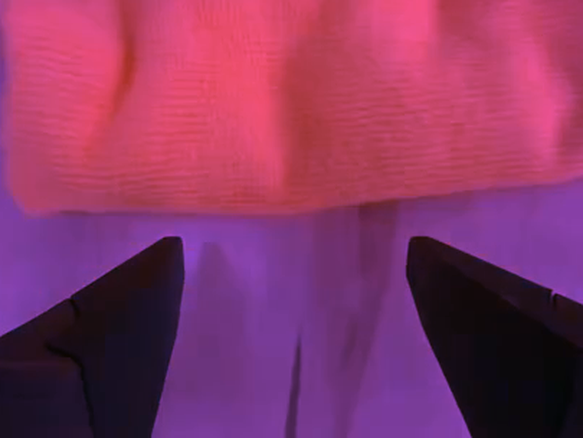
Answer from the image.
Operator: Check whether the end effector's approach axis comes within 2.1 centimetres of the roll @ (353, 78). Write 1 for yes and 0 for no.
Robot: 0
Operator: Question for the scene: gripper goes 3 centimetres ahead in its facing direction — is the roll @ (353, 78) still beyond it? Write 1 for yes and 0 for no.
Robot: 0
